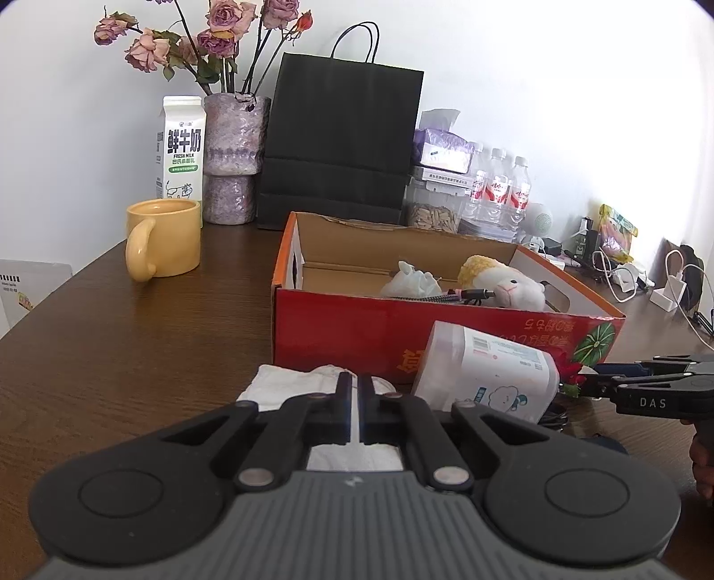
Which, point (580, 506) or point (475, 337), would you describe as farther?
point (475, 337)

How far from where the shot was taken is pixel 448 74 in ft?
1.877

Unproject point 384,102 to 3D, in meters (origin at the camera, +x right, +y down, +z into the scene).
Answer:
(0.051, -0.335, 0.501)

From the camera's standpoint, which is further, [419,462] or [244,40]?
[244,40]

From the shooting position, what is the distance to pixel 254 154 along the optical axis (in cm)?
52.3

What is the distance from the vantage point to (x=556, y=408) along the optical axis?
0.197 meters

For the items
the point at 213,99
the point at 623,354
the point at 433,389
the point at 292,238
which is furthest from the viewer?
the point at 213,99

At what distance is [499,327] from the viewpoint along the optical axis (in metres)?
0.222

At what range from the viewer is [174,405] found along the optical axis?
0.600ft

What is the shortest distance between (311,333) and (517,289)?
19.4 centimetres

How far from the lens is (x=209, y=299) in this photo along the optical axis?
313mm

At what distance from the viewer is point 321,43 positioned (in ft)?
1.706

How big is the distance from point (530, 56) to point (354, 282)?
27.97 inches

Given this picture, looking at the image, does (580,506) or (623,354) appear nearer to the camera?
(580,506)

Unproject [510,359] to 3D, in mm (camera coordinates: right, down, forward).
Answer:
(88, 35, 172)

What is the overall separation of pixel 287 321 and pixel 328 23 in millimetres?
641

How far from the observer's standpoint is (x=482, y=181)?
64.6 cm

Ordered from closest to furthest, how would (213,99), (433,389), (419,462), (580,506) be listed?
1. (580,506)
2. (419,462)
3. (433,389)
4. (213,99)

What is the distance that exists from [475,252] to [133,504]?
46.3 cm

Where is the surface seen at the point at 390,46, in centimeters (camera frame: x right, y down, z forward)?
(7.3, -51.3, 53.7)

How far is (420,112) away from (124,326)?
25.36 inches

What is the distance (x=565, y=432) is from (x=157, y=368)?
31.0 centimetres

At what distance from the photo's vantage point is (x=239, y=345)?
0.254 m
